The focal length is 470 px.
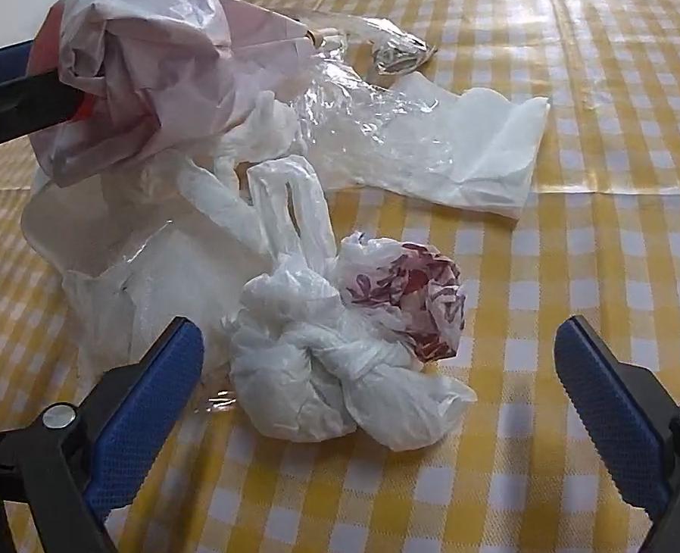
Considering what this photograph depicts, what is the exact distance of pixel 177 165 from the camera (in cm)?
13.8

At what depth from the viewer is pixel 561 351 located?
0.108 m

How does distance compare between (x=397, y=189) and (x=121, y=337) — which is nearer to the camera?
(x=121, y=337)

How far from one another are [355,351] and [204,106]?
8.1 cm

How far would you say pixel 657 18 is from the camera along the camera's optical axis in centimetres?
21.8

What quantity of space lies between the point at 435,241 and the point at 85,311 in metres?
0.133

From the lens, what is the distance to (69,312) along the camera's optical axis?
0.694ft

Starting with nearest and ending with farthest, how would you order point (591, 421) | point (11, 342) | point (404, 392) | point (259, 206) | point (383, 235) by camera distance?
point (591, 421)
point (404, 392)
point (259, 206)
point (383, 235)
point (11, 342)

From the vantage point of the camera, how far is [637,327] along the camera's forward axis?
0.132 meters

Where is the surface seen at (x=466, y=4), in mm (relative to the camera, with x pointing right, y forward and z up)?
(88, 279, 191)

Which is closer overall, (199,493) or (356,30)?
(199,493)

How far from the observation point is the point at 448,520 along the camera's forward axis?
12.0cm

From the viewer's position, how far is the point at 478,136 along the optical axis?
0.193 m

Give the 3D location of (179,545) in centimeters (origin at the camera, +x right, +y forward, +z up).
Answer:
(-5.6, 13.4, -9.5)

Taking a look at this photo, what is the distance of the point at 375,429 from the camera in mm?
120

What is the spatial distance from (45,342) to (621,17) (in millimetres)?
392

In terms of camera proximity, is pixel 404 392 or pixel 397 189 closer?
pixel 404 392

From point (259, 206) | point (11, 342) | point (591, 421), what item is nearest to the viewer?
point (591, 421)

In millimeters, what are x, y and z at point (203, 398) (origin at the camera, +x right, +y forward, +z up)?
(-51, 164, -46)

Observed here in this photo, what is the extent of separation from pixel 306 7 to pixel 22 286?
301mm

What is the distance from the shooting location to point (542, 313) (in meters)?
0.147

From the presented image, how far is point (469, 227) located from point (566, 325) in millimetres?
77

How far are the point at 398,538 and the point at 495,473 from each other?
0.111ft
